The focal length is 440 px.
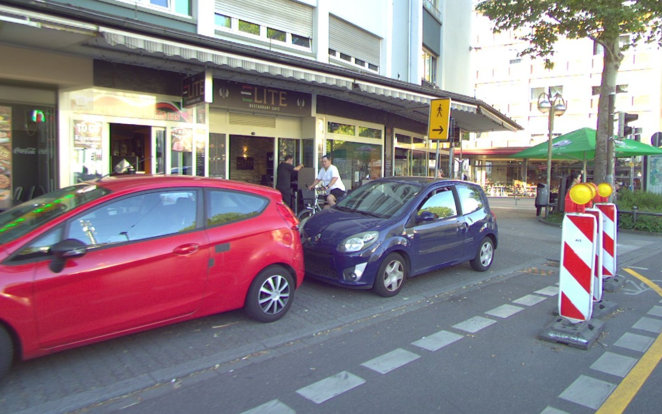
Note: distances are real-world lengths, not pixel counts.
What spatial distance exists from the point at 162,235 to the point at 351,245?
2473 millimetres

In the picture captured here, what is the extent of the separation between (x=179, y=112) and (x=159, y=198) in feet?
17.9

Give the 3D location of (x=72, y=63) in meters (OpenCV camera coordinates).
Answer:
(-4.86, -2.60, 8.22)

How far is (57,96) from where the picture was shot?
809 cm

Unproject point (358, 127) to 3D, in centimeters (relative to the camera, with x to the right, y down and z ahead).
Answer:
(87, -238, 1361)

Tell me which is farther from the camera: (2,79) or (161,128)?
(161,128)

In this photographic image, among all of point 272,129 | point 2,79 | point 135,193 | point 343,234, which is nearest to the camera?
point 135,193

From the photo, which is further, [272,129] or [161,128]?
[272,129]

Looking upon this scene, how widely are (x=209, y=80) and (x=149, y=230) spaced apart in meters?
4.81

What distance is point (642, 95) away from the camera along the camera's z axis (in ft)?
98.0

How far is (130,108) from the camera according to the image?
29.4ft

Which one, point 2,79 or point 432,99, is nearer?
point 2,79

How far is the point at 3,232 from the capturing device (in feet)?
10.9

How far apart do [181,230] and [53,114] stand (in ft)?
19.7

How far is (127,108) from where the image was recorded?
29.3 ft

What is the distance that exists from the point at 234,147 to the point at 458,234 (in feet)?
41.4

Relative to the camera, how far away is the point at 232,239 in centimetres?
415

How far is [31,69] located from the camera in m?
7.73

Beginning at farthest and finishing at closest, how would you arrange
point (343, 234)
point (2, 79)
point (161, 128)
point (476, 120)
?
point (476, 120) → point (161, 128) → point (2, 79) → point (343, 234)

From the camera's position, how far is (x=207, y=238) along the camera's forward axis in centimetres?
404

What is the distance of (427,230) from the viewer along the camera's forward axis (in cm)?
599

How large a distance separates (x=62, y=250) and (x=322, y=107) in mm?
9623

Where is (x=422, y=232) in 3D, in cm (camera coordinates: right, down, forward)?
(124, 33, 597)
